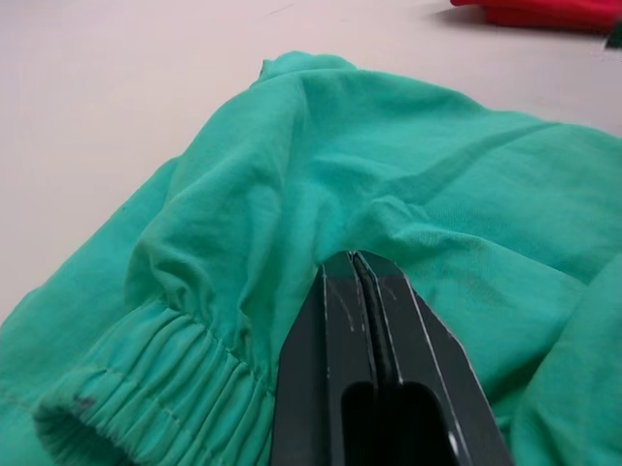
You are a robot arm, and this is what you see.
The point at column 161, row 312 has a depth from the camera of 73 millimetres.
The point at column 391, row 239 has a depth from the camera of 101 millimetres.
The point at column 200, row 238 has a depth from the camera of 84 millimetres.
